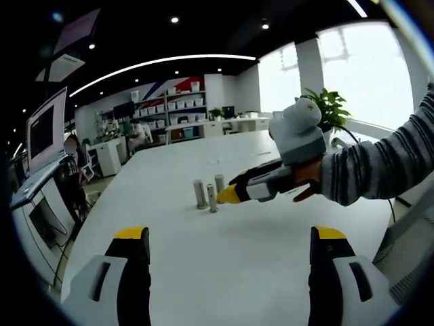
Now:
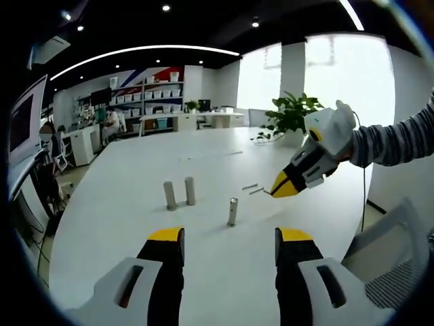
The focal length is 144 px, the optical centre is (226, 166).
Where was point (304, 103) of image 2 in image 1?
[326, 99]
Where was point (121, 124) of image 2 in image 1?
[146, 135]
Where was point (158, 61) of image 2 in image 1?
[177, 72]
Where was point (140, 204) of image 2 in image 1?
[168, 205]
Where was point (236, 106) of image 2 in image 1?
[260, 110]
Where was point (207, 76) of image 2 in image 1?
[227, 83]
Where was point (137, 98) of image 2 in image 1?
[161, 110]
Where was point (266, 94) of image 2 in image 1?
[288, 94]
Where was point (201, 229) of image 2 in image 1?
[231, 226]
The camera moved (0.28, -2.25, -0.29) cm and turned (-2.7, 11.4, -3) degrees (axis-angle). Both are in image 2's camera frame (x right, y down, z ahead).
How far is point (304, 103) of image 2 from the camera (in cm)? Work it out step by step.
Same point in image 1: (326, 99)
Lens distortion: too large to triangulate
Depth by eye ≈ 76.2 cm
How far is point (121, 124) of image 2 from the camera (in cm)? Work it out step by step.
Same point in image 1: (146, 135)
Lens distortion: too large to triangulate
Depth by eye ≈ 326.2 cm
